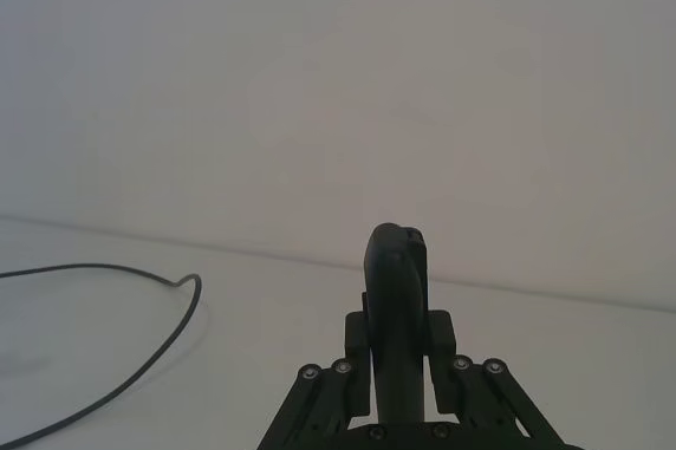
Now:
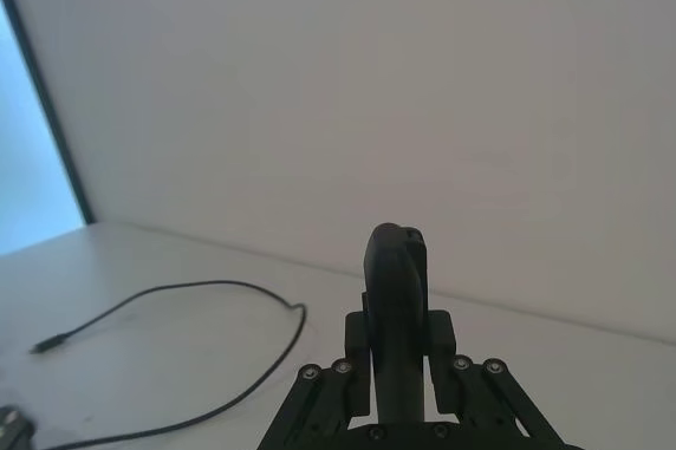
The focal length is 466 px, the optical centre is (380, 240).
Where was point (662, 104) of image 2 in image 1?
[576, 59]
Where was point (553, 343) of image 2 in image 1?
[472, 304]
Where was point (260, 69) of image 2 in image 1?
out of view
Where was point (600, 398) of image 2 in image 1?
[530, 352]
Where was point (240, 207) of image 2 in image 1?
[95, 173]
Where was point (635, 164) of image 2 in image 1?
[548, 120]
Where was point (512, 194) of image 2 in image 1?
[425, 152]
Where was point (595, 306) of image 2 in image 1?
[505, 266]
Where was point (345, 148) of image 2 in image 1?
[235, 100]
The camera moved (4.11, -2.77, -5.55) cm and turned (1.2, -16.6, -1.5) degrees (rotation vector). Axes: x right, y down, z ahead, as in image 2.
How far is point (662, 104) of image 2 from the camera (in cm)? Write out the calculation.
In image 1: (576, 59)
Lens distortion: small
Corrected for the turn = (576, 59) rotated by (-1.2, 16.6, 1.5) degrees = (766, 45)
Parallax in x = 766 - 662 = 104 px
Pixels from centre = 766 - 380 = 386 px
Depth = (focal length * move right - pixels from centre * move ahead) / parallax = (466 * 4.11 - 386 * (-5.55)) / 104 = (1915.26 - (-2142.3)) / 104 = 4057.56 / 104 = 39.0 cm
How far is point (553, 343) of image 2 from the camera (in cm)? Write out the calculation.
In image 1: (472, 304)
Lens distortion: small
Corrected for the turn = (472, 304) rotated by (-1.2, 16.6, 1.5) degrees = (624, 326)
Parallax in x = 624 - 553 = 71 px
Pixels from centre = 624 - 380 = 244 px
Depth = (focal length * move right - pixels from centre * move ahead) / parallax = (466 * 4.11 - 244 * (-5.55)) / 71 = (1915.26 - (-1354.2)) / 71 = 3269.46 / 71 = 46.0 cm
